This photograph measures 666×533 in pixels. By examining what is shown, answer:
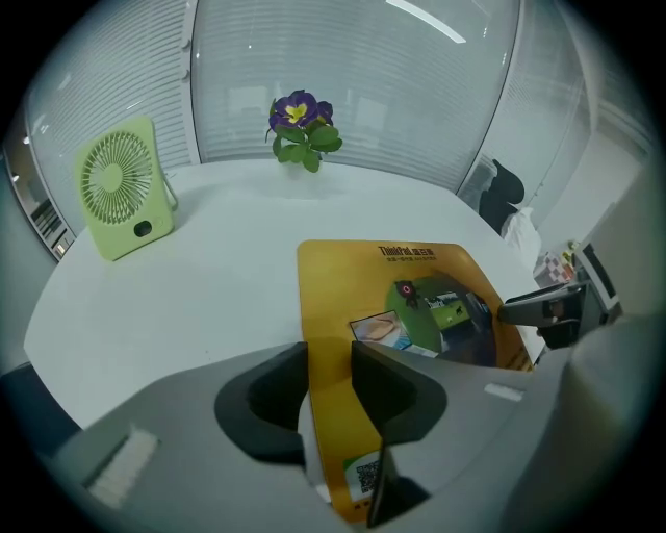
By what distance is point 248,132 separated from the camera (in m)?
0.32

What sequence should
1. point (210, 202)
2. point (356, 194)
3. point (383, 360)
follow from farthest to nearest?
point (356, 194), point (210, 202), point (383, 360)

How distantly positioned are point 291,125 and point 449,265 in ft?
0.88

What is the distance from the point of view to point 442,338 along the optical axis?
0.401 ft

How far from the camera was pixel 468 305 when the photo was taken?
15.3 centimetres

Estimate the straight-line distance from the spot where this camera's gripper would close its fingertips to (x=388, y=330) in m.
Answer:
0.04

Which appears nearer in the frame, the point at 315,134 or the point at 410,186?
the point at 315,134

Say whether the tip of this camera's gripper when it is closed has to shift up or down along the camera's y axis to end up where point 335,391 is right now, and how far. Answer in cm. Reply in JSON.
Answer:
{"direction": "down", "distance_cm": 3.3}

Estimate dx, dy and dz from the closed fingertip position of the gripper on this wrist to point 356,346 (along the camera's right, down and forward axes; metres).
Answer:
(0.008, 0.002, -0.009)

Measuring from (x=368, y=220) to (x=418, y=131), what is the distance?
1.594 ft

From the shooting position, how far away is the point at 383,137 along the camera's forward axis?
41.2 cm

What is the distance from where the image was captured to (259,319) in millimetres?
115

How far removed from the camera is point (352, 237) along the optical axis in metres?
0.20

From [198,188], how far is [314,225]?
256mm

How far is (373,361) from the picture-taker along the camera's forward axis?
3.24 inches

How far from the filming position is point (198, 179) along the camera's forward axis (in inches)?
10.05

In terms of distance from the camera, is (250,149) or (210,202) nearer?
(210,202)

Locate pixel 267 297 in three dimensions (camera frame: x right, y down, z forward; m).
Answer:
(-0.057, 0.028, 0.128)

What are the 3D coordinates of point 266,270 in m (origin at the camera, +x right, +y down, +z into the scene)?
(-0.065, 0.005, 0.145)

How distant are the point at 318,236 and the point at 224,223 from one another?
0.13 m

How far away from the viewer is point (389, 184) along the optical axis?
1.217 ft

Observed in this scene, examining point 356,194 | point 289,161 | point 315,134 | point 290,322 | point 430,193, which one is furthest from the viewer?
point 430,193

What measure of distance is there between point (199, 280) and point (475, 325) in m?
0.29

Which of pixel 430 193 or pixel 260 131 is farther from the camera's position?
pixel 430 193

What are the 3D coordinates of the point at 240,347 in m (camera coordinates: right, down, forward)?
(-0.069, 0.061, 0.099)

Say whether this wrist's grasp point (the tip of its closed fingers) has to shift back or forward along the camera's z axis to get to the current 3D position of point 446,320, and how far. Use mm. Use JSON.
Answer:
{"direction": "forward", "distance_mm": 26}

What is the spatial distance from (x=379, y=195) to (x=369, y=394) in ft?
1.09
